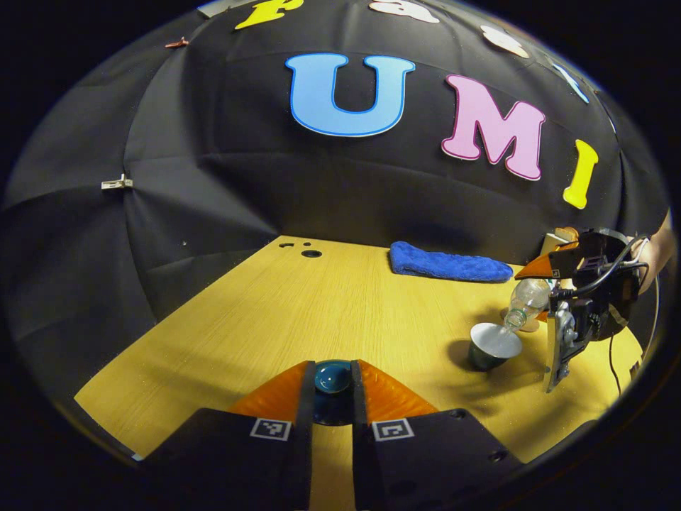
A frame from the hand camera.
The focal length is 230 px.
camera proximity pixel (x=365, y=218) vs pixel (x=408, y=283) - Pixel (x=408, y=283).
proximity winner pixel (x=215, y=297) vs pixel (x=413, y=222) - Pixel (x=215, y=297).
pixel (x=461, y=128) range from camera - 17.6 inches.
